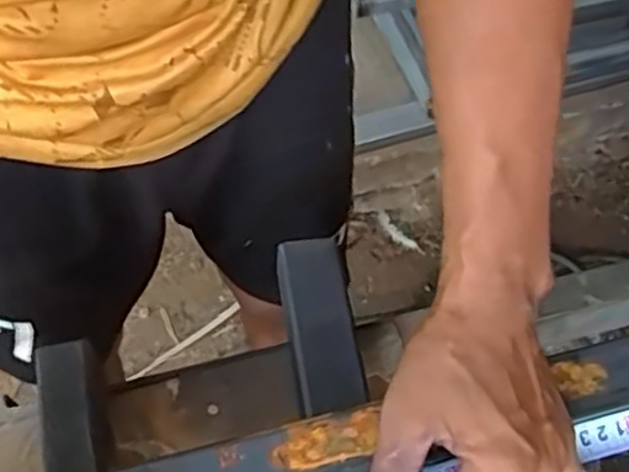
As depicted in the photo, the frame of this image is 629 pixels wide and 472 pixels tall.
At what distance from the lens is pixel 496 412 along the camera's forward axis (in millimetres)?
310

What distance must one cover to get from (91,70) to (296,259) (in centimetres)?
16.5

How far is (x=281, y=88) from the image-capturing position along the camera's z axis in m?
0.541

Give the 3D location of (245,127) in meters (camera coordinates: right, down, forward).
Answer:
(-0.048, -0.076, 0.535)

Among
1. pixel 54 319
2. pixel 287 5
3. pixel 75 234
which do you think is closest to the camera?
pixel 287 5

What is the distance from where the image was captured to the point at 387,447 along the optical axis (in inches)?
12.86

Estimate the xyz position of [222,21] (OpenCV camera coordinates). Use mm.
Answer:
(-52, -123, 439)

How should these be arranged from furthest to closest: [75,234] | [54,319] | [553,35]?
1. [54,319]
2. [75,234]
3. [553,35]

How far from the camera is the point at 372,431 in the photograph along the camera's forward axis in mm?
361

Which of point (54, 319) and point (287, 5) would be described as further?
point (54, 319)

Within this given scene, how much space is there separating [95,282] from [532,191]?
373 mm

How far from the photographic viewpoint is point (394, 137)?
1400 millimetres

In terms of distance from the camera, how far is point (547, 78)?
0.338 meters

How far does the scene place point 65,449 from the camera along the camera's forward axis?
1.291ft

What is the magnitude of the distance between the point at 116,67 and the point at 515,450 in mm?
297

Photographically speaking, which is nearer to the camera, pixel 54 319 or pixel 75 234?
pixel 75 234

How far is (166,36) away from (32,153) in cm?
12.5

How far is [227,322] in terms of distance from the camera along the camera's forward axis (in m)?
1.361

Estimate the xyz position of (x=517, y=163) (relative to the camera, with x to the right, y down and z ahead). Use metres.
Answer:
(0.093, -0.033, 0.336)

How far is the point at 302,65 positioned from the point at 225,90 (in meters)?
0.084

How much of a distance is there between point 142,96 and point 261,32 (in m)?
0.082

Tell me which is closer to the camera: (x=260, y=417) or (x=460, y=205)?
(x=460, y=205)

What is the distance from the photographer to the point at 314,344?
452mm
